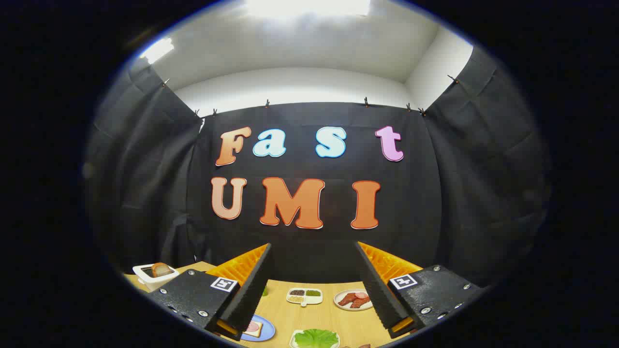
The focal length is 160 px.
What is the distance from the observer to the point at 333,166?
91.7 centimetres

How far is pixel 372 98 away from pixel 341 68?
0.711 metres

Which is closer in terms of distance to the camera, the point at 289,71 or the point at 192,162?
the point at 192,162

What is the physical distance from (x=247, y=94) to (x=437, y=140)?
193.7cm

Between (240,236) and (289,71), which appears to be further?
(289,71)

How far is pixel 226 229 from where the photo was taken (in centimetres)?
87.4

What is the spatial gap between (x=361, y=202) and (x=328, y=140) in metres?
0.476

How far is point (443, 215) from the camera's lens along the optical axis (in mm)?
745

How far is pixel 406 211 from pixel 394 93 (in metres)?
1.774

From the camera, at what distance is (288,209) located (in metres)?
0.866

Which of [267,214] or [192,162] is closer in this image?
[267,214]

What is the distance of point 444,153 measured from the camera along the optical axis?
79.8 cm

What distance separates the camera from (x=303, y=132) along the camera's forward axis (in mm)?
987

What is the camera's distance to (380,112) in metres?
1.006

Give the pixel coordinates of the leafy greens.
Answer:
(316, 337)

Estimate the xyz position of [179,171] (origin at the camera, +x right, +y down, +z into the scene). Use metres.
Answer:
(-1.032, -0.075, 0.895)

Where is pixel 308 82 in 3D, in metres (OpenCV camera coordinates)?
(-0.052, -1.291, 1.516)

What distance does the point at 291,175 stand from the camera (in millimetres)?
920
